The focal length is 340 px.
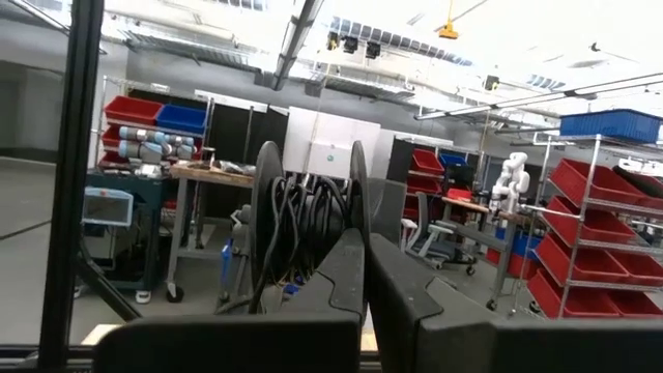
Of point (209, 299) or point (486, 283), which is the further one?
point (486, 283)

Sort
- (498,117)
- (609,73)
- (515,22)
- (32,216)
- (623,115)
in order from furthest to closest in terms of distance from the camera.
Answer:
(498,117) > (609,73) > (515,22) > (32,216) > (623,115)

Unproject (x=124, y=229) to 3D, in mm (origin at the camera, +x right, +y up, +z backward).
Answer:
(-1492, -297, -2381)

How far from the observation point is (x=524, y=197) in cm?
324.2

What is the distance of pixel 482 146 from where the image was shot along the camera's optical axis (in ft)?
18.197

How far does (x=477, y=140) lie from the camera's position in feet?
18.899

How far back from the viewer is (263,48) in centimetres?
471.7

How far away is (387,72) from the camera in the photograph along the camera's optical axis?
5049 millimetres

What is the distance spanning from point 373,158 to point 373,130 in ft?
1.417

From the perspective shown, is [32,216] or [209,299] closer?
[209,299]

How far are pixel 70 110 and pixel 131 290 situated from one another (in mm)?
2239

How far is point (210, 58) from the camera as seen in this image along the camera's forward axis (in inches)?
200.11

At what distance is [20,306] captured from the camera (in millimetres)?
2010

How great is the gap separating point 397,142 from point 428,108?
1286 mm

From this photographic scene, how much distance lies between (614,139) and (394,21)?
275.2 centimetres

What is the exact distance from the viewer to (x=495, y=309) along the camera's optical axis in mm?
3208

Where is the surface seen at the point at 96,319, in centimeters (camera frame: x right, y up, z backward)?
(-144.6, -80.5, -202.7)
